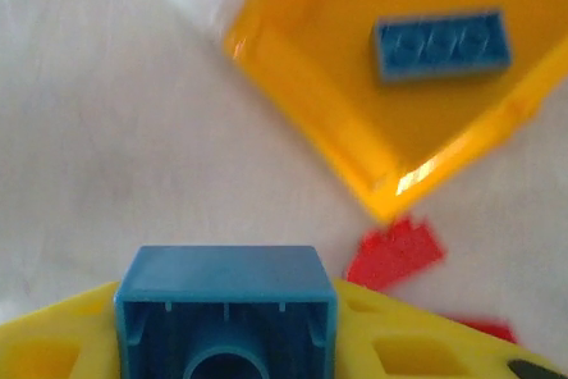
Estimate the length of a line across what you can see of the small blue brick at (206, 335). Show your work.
Real size ≈ 3.1 cm
Edge pixels: (118, 335), (334, 335)
Size in pixels = 334 - 118 = 216 px
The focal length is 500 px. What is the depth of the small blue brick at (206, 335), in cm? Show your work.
Depth = focal length × real size / size in pixels = 500 × 3.1 / 216 = 7.2 cm
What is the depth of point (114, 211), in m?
0.28
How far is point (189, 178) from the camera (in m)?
0.28
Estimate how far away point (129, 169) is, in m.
0.28
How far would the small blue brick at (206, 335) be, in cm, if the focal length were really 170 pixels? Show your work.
Depth = focal length × real size / size in pixels = 170 × 3.1 / 216 = 2.4 cm
